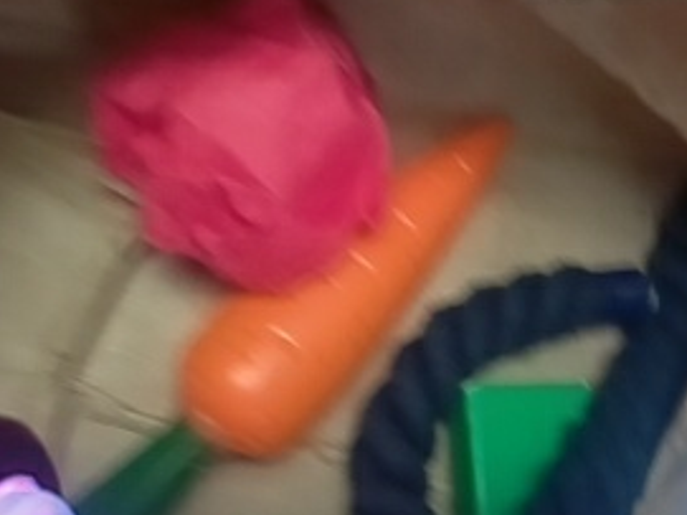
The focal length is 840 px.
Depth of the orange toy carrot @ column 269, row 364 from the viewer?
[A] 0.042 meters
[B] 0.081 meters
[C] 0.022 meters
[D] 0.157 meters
[D] 0.157 meters
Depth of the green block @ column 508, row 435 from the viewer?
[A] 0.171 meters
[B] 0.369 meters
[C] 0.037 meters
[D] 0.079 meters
[A] 0.171 meters
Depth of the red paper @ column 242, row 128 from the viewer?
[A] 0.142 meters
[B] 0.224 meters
[A] 0.142 meters
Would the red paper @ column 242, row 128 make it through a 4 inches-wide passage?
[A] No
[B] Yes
[B] Yes
